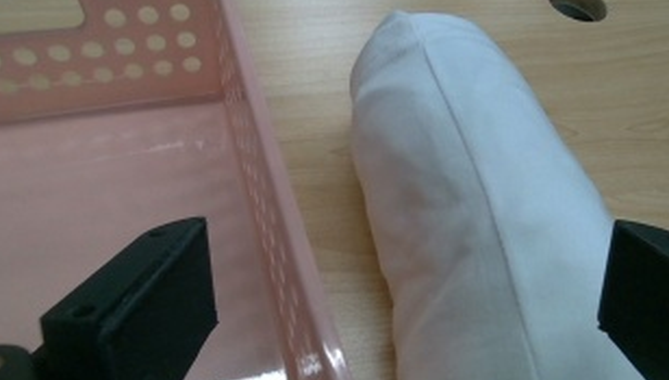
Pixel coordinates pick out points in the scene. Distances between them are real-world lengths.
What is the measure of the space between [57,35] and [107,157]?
0.200ft

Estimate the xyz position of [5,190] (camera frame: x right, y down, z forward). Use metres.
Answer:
(-0.161, 0.000, 0.242)

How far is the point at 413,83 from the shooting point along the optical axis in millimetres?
192

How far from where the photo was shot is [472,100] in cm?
17.5

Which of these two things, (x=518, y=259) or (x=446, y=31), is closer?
(x=518, y=259)

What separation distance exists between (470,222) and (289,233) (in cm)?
5.6

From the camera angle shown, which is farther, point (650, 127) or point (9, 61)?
point (650, 127)

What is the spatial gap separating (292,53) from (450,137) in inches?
7.20

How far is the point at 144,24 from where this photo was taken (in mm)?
245

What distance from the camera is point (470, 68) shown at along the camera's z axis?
0.190 metres

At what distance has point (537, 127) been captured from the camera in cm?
17.1

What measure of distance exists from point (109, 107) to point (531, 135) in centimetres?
22.5

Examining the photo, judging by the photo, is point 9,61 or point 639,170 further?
point 639,170

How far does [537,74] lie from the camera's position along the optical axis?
12.83 inches

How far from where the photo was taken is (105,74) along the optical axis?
259mm

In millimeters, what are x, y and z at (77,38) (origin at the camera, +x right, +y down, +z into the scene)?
(-124, -73, 240)

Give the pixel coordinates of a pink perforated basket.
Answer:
(266, 203)

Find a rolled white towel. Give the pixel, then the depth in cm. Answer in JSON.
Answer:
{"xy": [483, 268], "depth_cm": 13.6}

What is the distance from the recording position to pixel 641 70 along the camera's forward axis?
337 mm
